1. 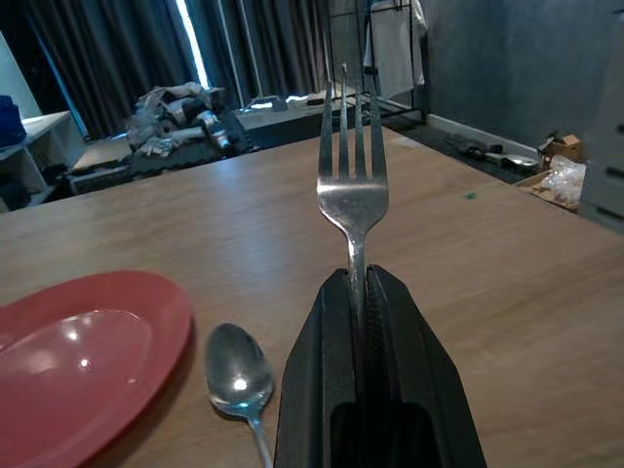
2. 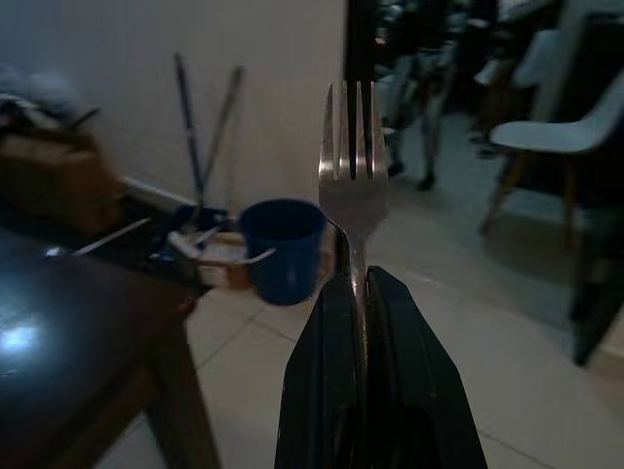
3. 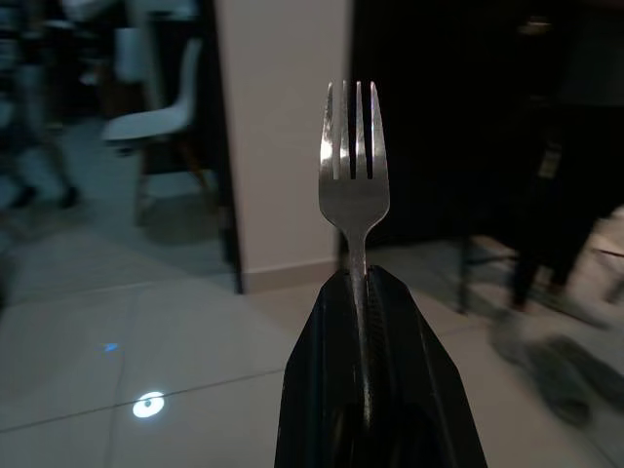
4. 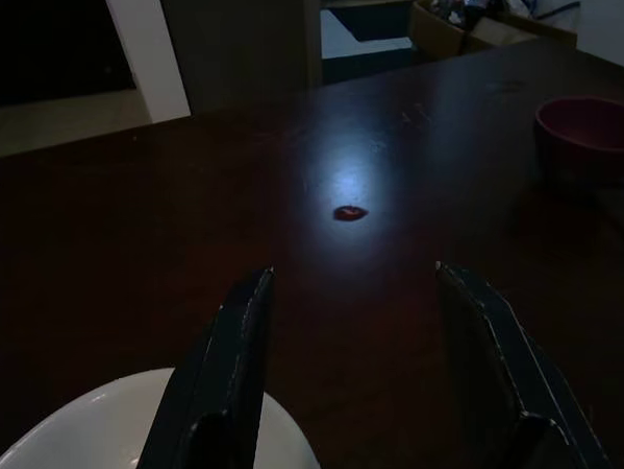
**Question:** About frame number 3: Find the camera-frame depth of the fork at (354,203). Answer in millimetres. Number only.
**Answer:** 114

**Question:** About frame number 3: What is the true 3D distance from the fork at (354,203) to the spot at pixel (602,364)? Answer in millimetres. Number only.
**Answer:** 1176

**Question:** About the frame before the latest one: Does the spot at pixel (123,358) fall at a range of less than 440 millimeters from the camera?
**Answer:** No

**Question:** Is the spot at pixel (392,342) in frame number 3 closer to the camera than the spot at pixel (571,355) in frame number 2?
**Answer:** Yes

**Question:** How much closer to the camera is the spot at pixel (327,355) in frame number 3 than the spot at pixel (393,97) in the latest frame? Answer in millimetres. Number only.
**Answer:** 459

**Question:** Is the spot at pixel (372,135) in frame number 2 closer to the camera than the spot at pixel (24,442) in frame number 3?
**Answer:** Yes

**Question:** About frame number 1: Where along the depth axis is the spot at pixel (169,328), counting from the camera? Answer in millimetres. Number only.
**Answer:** 284

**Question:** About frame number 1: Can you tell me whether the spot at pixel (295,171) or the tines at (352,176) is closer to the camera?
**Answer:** tines at (352,176)

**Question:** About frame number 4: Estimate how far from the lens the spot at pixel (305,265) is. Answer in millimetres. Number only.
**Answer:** 331

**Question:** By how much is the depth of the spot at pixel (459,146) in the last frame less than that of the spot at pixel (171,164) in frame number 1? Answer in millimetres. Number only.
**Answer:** 1014

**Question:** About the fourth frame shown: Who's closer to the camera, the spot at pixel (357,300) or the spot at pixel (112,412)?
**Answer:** spot at pixel (112,412)

